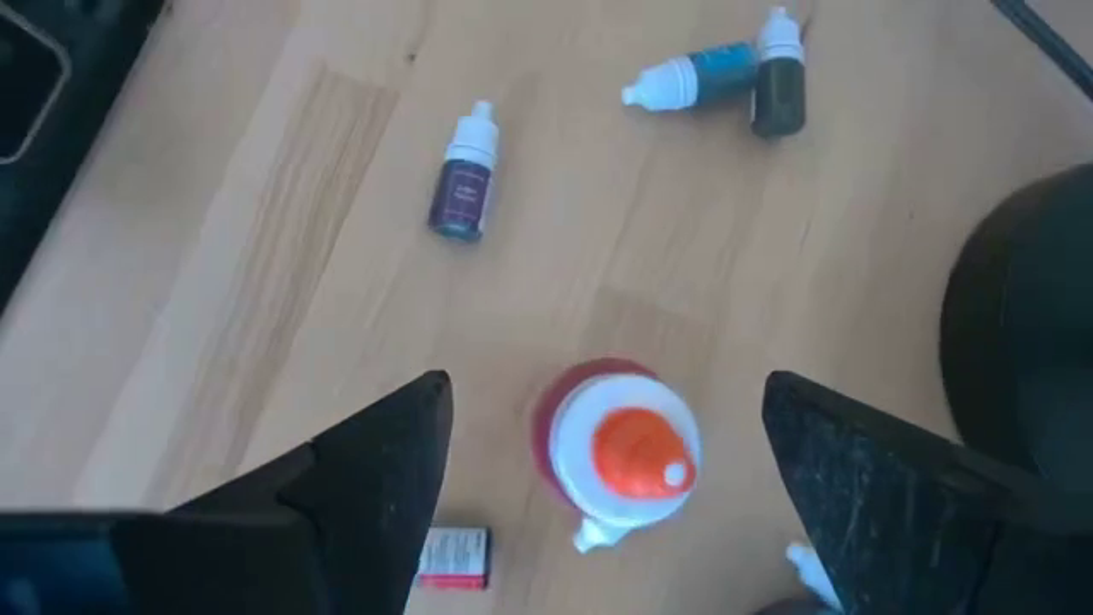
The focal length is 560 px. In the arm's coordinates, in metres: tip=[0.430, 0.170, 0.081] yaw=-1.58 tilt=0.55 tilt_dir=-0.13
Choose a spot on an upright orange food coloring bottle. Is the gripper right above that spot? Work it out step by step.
Upright orange food coloring bottle: pixel (619, 448)
Spot straight below the gripper: (599, 401)
Gap right in the picture: about 0.000 m
Gap up in the picture: about -0.008 m
Picture right, in the arm's axes = (cos(yaw), sin(yaw)) = (cos(-1.58), sin(-1.58)) = (-0.009, -1.000)
Picture up, in the arm's axes = (-sin(yaw), cos(yaw)) = (1.000, -0.009)
Move = gap right * picture right + gap up * picture up = 0.000 * (-0.009, -1.000) + (-0.008) * (1.000, -0.009) = (-0.008, 0.000) m
Target = tip + move = (0.430, 0.170) + (-0.008, 0.000) = (0.422, 0.170) m
Distance to move = sqrt((-0.008)^2 + 0.000^2) = 0.008 m
Lined up (within 0.02 m)? 0.008 < 0.02, so yes
